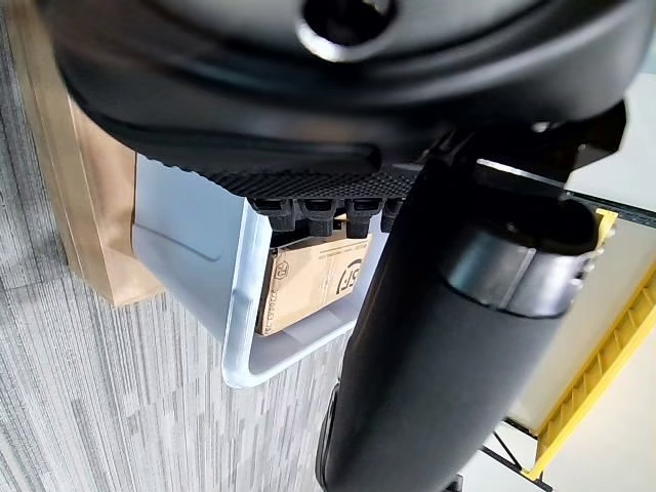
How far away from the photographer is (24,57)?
384 millimetres

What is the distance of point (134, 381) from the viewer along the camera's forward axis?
2.478ft

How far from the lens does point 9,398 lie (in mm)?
551

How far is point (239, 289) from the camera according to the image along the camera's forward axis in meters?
0.314

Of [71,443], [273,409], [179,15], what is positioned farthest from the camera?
[273,409]

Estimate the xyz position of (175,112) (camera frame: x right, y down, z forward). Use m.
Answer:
(-0.026, -0.023, 0.049)

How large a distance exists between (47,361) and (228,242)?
55.5cm

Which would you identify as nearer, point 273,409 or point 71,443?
point 71,443

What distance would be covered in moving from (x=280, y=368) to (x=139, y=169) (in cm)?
33.6

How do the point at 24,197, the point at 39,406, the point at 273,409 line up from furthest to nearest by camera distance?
the point at 273,409, the point at 39,406, the point at 24,197

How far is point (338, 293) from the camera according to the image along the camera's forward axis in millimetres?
581

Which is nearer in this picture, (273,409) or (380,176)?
(380,176)

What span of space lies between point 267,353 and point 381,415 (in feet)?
1.262

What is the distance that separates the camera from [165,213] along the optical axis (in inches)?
15.80

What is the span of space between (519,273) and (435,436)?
0.037 m

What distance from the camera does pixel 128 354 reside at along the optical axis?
71.6 cm

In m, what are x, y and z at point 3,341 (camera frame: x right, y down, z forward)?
(-0.574, 0.140, 0.516)

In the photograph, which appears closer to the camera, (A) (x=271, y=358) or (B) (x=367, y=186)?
(B) (x=367, y=186)

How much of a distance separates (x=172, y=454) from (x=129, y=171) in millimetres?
917

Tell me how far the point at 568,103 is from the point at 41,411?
90.4cm

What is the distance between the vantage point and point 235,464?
127.2 centimetres

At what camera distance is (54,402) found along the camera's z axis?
622 mm

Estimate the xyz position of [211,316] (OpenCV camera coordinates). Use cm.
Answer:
(-15.7, 6.8, 37.2)
